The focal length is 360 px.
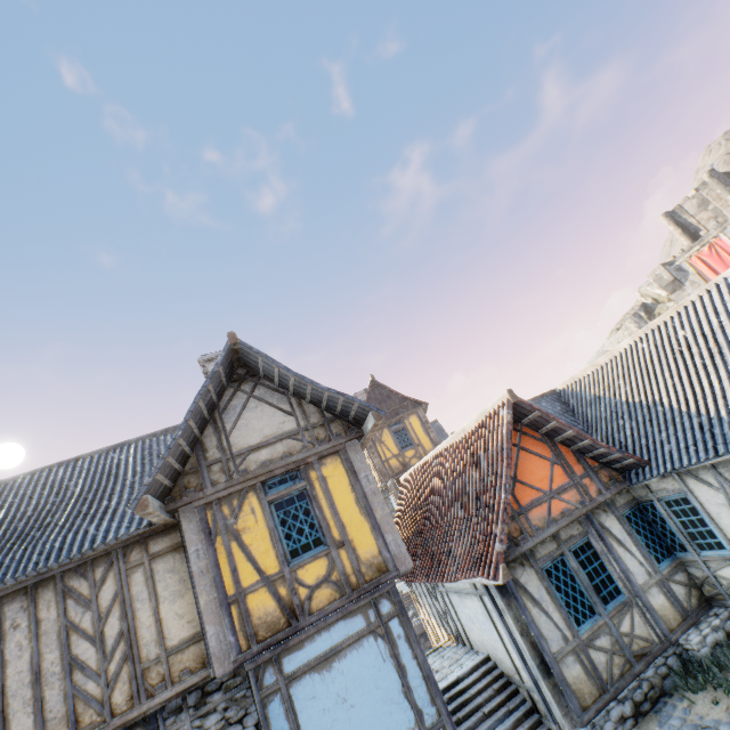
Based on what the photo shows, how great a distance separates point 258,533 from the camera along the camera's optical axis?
24.6ft

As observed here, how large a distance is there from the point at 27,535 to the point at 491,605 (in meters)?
10.0

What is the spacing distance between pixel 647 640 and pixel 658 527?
98.9 inches

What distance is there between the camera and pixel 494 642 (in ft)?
26.9

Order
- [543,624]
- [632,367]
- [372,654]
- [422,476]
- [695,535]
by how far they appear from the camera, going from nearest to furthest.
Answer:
[372,654] < [543,624] < [695,535] < [632,367] < [422,476]

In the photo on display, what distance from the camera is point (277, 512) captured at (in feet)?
25.4

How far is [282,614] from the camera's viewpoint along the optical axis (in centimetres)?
691

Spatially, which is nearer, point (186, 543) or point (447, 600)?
point (186, 543)

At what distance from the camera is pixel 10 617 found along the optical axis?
22.4 feet

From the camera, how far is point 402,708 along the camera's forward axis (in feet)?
21.3

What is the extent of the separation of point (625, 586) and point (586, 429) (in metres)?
4.13

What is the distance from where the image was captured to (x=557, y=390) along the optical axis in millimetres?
12891

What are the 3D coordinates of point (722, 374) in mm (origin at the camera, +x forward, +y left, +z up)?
(7449, -7298, -198)

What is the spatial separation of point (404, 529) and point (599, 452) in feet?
24.4

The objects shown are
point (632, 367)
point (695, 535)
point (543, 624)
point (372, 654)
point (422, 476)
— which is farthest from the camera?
point (422, 476)

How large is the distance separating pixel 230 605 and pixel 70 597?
3253mm

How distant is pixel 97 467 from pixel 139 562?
3540mm

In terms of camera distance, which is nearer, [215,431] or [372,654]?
[372,654]

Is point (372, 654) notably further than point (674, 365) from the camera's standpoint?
No

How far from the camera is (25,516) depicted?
8.40 metres

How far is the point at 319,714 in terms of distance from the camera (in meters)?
6.26

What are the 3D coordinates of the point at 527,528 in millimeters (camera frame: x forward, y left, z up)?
(7797, -3472, -3496)

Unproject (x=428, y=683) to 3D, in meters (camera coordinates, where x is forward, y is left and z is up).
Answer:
(6.74, -1.17, -5.89)
